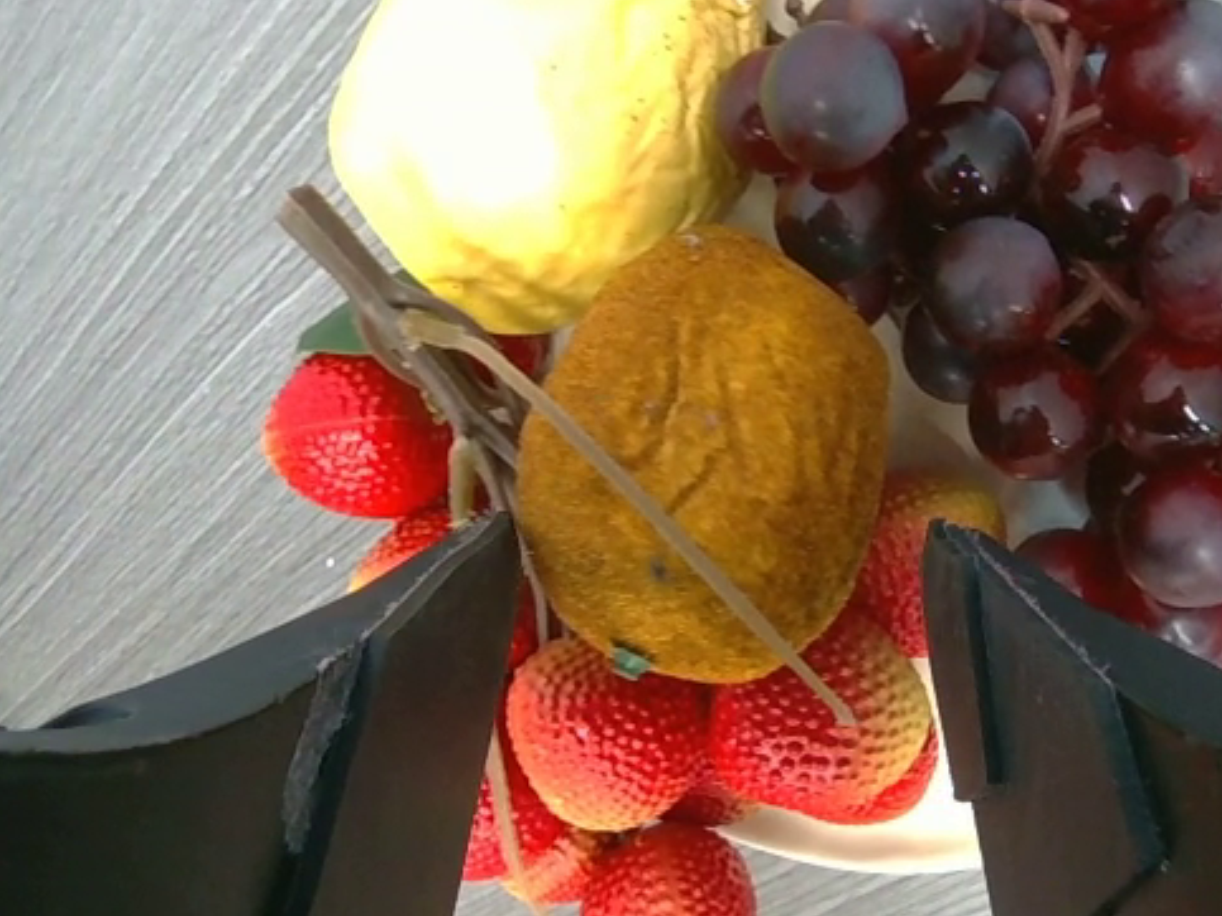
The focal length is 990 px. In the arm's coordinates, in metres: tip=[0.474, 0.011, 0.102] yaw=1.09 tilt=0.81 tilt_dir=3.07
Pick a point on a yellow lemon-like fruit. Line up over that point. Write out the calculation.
Yellow lemon-like fruit: at (524, 142)
Going straight down, the gripper lands at: (721, 553)
Offset right in the image ≈ -0.033 m
Offset up in the image ≈ 0.062 m
Image right, in the arm's axes = (cos(yaw), sin(yaw)) = (cos(1.09), sin(1.09)) = (0.462, 0.887)
Image up, in the arm's axes = (-sin(yaw), cos(yaw)) = (-0.887, 0.462)
Move = offset right × image right + offset up × image up = -0.033 × (0.462, 0.887) + 0.062 × (-0.887, 0.462) = (-0.070, -0.001) m
Goal = tip + move = (0.474, 0.011) + (-0.070, -0.001) = (0.404, 0.010) m
Distance to move = √((-0.070)² + (-0.001)²) = 0.070 m
Already lined up (within 0.02 m)? 0.070 ≥ 0.02, so no
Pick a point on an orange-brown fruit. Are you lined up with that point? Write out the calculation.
Orange-brown fruit: at (717, 370)
Going straight down, the gripper lands at: (721, 553)
Offset right in the image ≈ 0.002 m
Offset up in the image ≈ 0.028 m
Image right, in the arm's axes = (cos(yaw), sin(yaw)) = (cos(1.09), sin(1.09)) = (0.462, 0.887)
Image up, in the arm's axes = (-sin(yaw), cos(yaw)) = (-0.887, 0.462)
Move = offset right × image right + offset up × image up = 0.002 × (0.462, 0.887) + 0.028 × (-0.887, 0.462) = (-0.024, 0.015) m
Goal = tip + move = (0.474, 0.011) + (-0.024, 0.015) = (0.450, 0.026) m
Distance to move = √((-0.024)² + 0.015²) = 0.028 m
Lined up (within 0.02 m)? 0.028 ≥ 0.02, so no
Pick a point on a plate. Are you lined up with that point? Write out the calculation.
Plate: at (929, 841)
Going straight down, the gripper lands at: (721, 553)
Offset right in the image ≈ 0.018 m
Offset up in the image ≈ -0.083 m
Image right, in the arm's axes = (cos(yaw), sin(yaw)) = (cos(1.09), sin(1.09)) = (0.462, 0.887)
Image up, in the arm's axes = (-sin(yaw), cos(yaw)) = (-0.887, 0.462)
Move = offset right × image right + offset up × image up = 0.018 × (0.462, 0.887) + (-0.083) × (-0.887, 0.462) = (0.082, -0.022) m
Goal = tip + move = (0.474, 0.011) + (0.082, -0.022) = (0.556, -0.011) m
Distance to move = √(0.082² + (-0.022)²) = 0.085 m
Lined up (within 0.02 m)? 0.085 ≥ 0.02, so no
